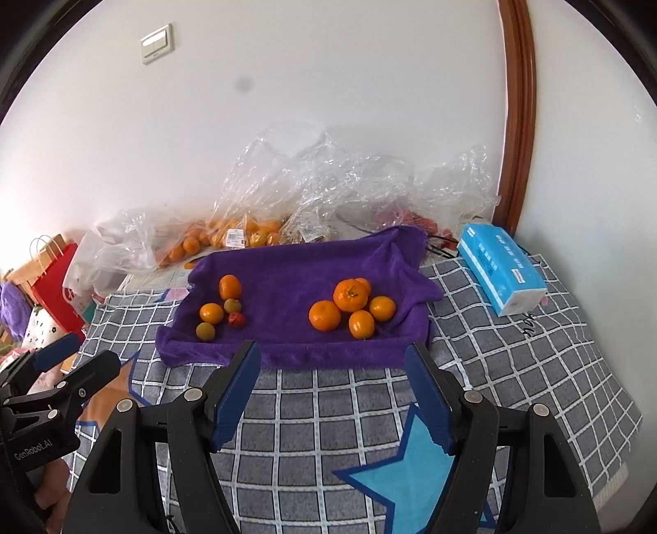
The point at column 195, row 86 has a depth from the camera of 355 mm.
Between the point at column 493, row 149 and the point at column 303, row 424, the greater distance from the camera belongs to the point at column 493, row 149.
The point at column 283, row 273 has a depth from the camera of 417 mm.
